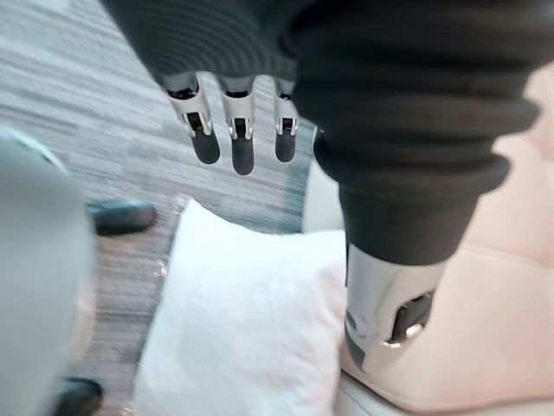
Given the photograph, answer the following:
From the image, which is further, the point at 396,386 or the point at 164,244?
the point at 164,244

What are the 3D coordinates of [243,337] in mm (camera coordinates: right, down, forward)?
(-51, 158, 336)

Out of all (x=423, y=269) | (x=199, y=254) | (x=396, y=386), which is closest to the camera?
(x=423, y=269)

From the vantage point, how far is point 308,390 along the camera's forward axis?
11.50 inches

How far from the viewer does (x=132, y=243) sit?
1.701 ft

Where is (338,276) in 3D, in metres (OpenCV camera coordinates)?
(0.069, 0.076, 0.325)

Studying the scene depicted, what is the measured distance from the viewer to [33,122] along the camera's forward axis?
0.500 m

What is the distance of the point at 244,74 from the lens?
0.239 feet

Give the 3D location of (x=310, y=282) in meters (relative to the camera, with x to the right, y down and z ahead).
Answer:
(0.034, 0.086, 0.328)

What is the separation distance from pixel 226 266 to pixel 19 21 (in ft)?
2.165

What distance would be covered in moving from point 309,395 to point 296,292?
0.364ft

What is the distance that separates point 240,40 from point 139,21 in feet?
0.077

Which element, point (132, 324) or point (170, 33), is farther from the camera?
point (132, 324)

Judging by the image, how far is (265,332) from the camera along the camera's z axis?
32.5cm

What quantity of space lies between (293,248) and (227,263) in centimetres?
11.4

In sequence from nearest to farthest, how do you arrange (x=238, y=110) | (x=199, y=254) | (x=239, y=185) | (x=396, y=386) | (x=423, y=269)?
(x=423, y=269) → (x=238, y=110) → (x=396, y=386) → (x=199, y=254) → (x=239, y=185)

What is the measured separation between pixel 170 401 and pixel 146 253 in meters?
0.265

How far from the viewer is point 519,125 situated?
5.0cm

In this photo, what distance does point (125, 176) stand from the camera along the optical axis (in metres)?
0.538

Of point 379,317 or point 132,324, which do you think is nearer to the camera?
point 379,317

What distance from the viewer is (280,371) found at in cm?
30.3

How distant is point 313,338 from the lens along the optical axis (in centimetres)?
30.1

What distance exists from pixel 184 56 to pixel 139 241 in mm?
533
